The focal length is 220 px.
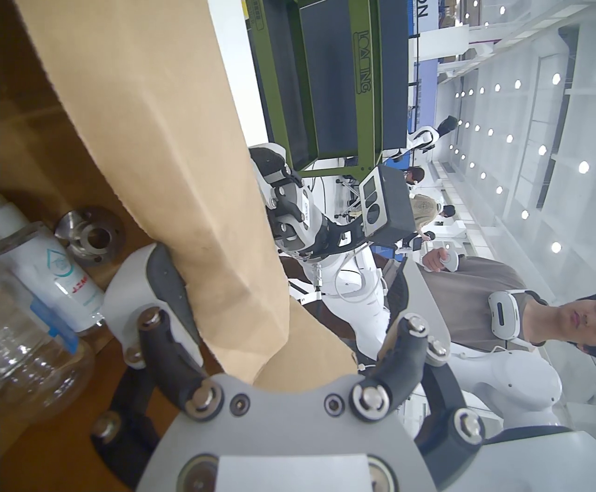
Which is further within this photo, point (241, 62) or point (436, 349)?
point (241, 62)

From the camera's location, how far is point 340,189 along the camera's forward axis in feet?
11.339

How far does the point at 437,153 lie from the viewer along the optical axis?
5.979 m

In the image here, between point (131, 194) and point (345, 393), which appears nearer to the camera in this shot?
point (345, 393)

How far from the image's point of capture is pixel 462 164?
19.131 ft

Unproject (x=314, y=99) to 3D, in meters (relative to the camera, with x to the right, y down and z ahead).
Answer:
(0.123, -0.717, 1.054)

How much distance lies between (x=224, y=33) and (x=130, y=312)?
1.519 ft

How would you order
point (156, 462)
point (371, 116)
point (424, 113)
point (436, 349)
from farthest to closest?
1. point (424, 113)
2. point (371, 116)
3. point (436, 349)
4. point (156, 462)

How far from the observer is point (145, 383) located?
0.076 meters

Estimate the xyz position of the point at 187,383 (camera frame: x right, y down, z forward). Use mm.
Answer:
(-30, 40, 63)

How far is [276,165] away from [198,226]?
0.121 m

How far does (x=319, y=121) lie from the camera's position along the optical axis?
1097 mm

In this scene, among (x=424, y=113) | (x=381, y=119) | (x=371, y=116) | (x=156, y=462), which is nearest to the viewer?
(x=156, y=462)

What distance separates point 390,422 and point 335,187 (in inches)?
132.38

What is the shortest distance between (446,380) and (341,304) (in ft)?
1.078

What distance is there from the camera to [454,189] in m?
5.620

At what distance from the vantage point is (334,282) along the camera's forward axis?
32.3cm

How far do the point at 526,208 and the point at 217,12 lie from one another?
18.596 ft

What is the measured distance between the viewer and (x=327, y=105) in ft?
3.456

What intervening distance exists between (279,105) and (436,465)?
0.952 meters

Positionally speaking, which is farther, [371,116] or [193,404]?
[371,116]

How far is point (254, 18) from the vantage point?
0.683 m

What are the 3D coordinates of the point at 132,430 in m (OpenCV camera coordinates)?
(-0.047, 0.054, 0.061)
